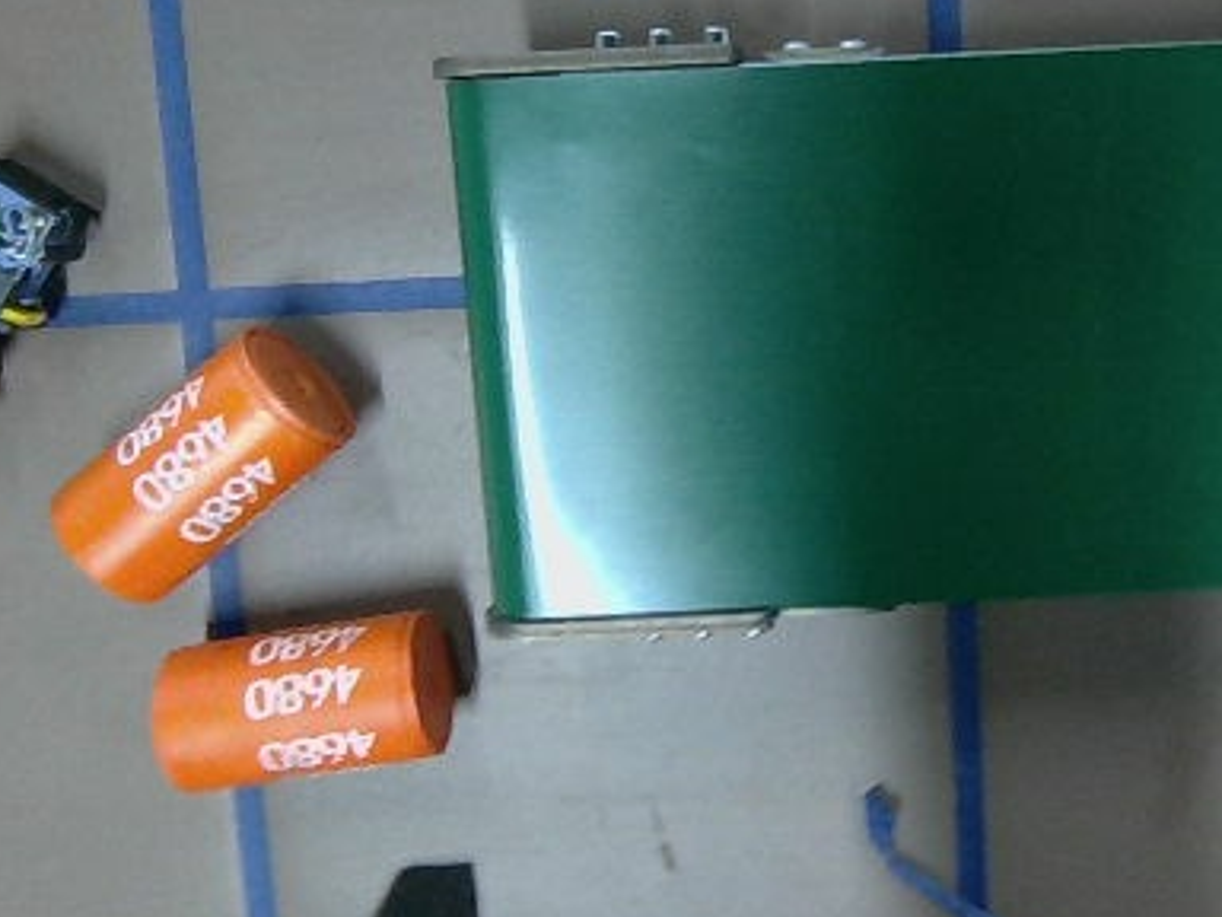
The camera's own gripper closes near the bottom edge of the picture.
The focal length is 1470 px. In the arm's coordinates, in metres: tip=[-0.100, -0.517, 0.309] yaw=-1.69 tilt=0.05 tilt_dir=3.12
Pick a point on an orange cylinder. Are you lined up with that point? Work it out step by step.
Orange cylinder: at (259, 418)
Going straight down, the gripper lands at: (865, 422)
Offset right in the image ≈ -0.174 m
Offset up in the image ≈ -0.003 m
Image right, in the arm's axes = (cos(yaw), sin(yaw)) = (cos(-1.69), sin(-1.69)) = (-0.119, -0.993)
Image up, in the arm's axes = (-sin(yaw), cos(yaw)) = (0.993, -0.119)
Move = offset right × image right + offset up × image up = -0.174 × (-0.119, -0.993) + (-0.003) × (0.993, -0.119) = (0.018, 0.173) m
Target = tip + move = (-0.100, -0.517) + (0.018, 0.173) = (-0.082, -0.344) m
Length of the move = √(0.018² + 0.173²) = 0.174 m
Lined up (within 0.02 m)? 0.174 ≥ 0.02, so no
